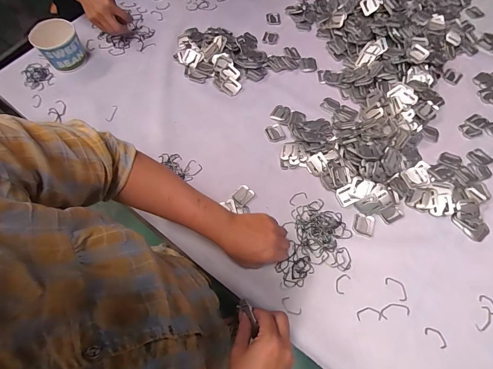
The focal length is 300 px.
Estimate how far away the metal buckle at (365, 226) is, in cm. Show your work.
Edge pixels: (353, 222), (374, 227)
Actual span ≈ 3.8 cm
Span in pixels = √((374 - 353)² + (227 - 222)²) = 22 px
Depth = focal length × actual span / span in pixels = 300 × 3.8 / 22 = 51.8 cm
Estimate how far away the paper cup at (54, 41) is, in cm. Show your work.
Edge pixels: (38, 22), (80, 66)
Actual span ≈ 13.7 cm
Span in pixels = √((80 - 38)² + (66 - 22)²) = 61 px
Depth = focal length × actual span / span in pixels = 300 × 13.7 / 61 = 67.4 cm
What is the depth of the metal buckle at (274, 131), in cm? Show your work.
Edge pixels: (270, 125), (278, 141)
Actual span ≈ 3.7 cm
Span in pixels = √((278 - 270)² + (141 - 125)²) = 18 px
Depth = focal length × actual span / span in pixels = 300 × 3.7 / 18 = 61.7 cm
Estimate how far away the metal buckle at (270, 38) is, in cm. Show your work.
Edge pixels: (262, 38), (278, 38)
Actual span ≈ 4.0 cm
Span in pixels = 278 - 262 = 16 px
Depth = focal length × actual span / span in pixels = 300 × 4.0 / 16 = 75.0 cm
